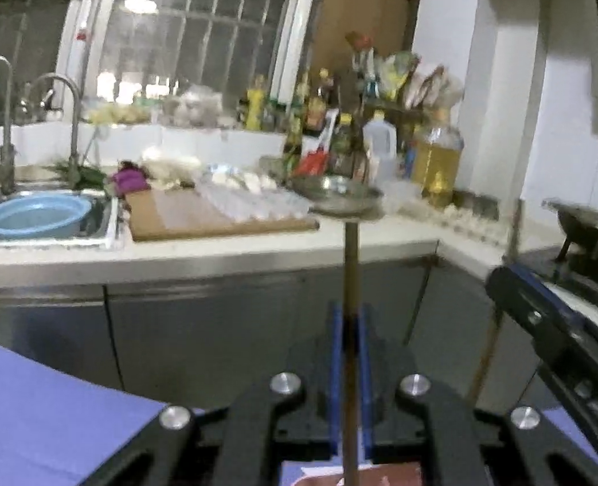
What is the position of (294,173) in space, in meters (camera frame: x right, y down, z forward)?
(-0.014, -0.212, 1.077)

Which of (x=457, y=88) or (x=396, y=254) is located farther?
(x=457, y=88)

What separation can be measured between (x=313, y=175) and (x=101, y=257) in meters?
0.662

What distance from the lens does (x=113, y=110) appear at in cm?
87.2

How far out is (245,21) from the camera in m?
1.119

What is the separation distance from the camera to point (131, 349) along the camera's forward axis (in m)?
0.566

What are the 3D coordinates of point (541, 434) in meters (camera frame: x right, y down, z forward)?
(0.049, 0.041, 0.053)

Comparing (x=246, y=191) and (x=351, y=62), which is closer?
(x=246, y=191)

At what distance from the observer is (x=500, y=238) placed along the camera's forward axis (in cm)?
82.4

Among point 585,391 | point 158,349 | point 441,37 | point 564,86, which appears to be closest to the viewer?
point 585,391

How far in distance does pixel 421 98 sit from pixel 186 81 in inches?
32.38

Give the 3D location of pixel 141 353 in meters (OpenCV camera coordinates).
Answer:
(-0.291, 0.198, 0.577)

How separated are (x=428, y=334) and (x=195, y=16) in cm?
128.0

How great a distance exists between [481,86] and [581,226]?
0.674 m

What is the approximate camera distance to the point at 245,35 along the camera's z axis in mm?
1142

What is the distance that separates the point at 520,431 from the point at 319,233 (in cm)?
68.1

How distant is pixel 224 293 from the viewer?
61.3 centimetres

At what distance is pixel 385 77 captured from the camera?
3.303 ft

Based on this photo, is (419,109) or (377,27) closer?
(419,109)

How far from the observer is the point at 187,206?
72.4cm

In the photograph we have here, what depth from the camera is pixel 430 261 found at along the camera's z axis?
84.7 centimetres

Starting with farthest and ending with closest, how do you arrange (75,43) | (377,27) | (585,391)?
(377,27), (75,43), (585,391)

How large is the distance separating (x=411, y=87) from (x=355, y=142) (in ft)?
0.974
